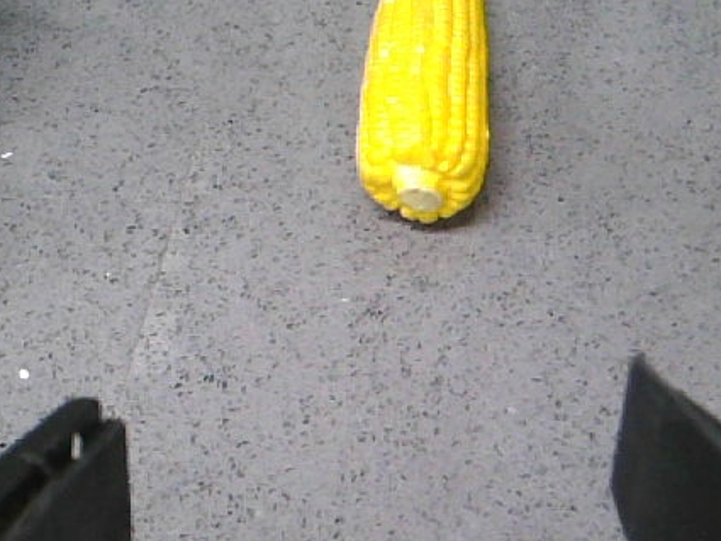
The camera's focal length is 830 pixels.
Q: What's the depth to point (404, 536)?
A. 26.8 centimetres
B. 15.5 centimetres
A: A
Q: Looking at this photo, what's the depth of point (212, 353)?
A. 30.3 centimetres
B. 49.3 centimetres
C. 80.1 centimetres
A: A
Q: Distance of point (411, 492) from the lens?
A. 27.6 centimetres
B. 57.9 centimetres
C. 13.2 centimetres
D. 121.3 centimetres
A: A
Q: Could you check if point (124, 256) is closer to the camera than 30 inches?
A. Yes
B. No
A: A
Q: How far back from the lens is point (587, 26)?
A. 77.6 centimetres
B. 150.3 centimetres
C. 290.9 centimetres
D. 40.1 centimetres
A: D
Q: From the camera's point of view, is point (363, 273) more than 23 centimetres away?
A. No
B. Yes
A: B
